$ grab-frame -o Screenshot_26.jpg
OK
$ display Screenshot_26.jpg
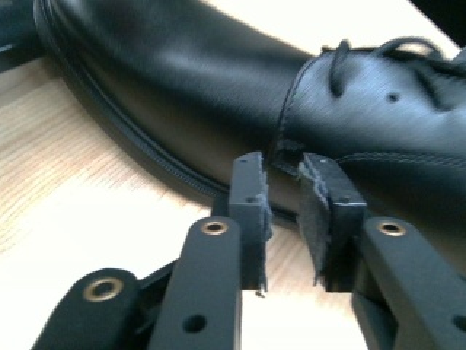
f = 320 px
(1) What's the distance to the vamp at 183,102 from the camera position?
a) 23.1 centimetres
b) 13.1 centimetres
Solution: b
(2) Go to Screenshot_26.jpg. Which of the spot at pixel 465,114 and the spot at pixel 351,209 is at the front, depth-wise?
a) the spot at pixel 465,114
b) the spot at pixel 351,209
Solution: b
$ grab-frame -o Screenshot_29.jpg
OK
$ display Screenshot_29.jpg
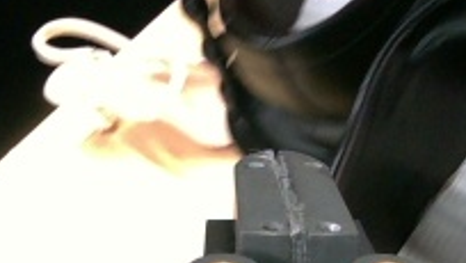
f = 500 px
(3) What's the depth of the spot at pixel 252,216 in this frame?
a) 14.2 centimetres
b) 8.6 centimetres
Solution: b
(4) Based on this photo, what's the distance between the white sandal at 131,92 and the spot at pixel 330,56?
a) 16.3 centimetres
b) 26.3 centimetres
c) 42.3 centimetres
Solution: b
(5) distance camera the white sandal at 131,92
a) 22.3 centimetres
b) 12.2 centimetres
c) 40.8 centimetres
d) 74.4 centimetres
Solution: c
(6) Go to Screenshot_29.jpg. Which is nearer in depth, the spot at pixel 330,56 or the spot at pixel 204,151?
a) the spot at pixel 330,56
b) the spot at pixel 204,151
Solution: a
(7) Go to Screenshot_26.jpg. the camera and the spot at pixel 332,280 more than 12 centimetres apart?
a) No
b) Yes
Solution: a
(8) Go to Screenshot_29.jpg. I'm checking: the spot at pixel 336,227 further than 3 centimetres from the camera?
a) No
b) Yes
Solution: b
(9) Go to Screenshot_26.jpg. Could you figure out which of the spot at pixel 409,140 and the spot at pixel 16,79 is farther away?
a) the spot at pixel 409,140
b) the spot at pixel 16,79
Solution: b
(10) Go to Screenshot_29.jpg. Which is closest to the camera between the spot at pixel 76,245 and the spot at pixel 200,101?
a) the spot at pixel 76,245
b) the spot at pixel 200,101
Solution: a
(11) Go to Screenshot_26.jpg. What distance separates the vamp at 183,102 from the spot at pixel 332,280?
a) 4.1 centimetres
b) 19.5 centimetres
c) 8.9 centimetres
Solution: c
